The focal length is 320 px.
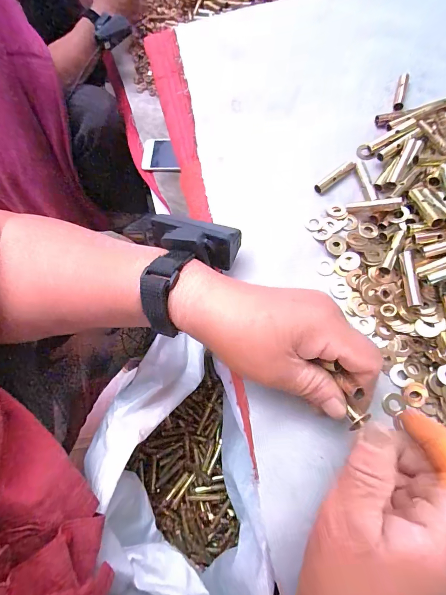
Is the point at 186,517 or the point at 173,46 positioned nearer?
the point at 173,46

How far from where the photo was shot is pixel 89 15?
59.2 cm

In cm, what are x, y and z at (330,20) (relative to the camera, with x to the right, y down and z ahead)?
(12.2, -31.5, 36.2)

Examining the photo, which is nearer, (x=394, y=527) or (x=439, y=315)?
(x=394, y=527)

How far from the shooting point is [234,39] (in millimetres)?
353

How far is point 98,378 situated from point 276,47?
0.415 metres

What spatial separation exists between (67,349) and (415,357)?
0.312 meters

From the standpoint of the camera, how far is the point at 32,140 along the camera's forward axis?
25.66 inches

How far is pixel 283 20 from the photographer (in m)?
0.358

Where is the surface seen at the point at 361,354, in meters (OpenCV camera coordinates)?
(0.081, 0.033, 0.186)

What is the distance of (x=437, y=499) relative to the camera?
6.25 inches

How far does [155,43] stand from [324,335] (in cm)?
40.1

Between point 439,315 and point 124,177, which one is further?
point 124,177

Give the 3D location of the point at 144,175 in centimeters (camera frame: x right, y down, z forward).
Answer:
(-14.5, -22.5, 58.8)

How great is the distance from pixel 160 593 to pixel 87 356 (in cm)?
22.4

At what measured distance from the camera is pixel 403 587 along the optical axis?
0.145 metres

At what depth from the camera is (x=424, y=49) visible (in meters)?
0.350

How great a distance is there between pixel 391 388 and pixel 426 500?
8.9 cm

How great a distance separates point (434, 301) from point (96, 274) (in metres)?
0.256

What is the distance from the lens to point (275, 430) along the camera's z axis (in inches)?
9.28

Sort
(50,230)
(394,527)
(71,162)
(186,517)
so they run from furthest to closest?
(71,162) → (186,517) → (50,230) → (394,527)

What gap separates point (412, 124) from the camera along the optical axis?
29.4cm

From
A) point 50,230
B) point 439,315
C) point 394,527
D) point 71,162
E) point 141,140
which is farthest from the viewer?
point 71,162
